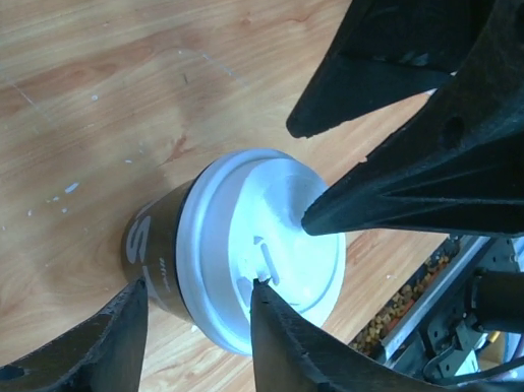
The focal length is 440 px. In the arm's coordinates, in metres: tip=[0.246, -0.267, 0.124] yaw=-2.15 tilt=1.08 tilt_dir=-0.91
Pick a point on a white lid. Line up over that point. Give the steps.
White lid: pixel (244, 242)
Where the gripper would land: (92, 285)
Offset right in the picture ≈ 0.022 m
Offset up in the picture ≈ 0.017 m
Picture right, in the arm's axes = (cos(yaw), sin(yaw)) = (cos(-2.15), sin(-2.15)) = (-0.547, -0.837)
Picture up, in the arm's axes = (-sin(yaw), cos(yaw)) = (0.837, -0.547)
Move = offset right × picture right + offset up × picture up = 0.022 × (-0.547, -0.837) + 0.017 × (0.837, -0.547) = (0.002, -0.028) m
Goal = tip + move = (0.246, -0.267) + (0.002, -0.028) = (0.248, -0.295) m
Distance to move = √(0.002² + (-0.028)²) = 0.028 m
Lined up already (within 0.02 m)? 0.028 ≥ 0.02, so no
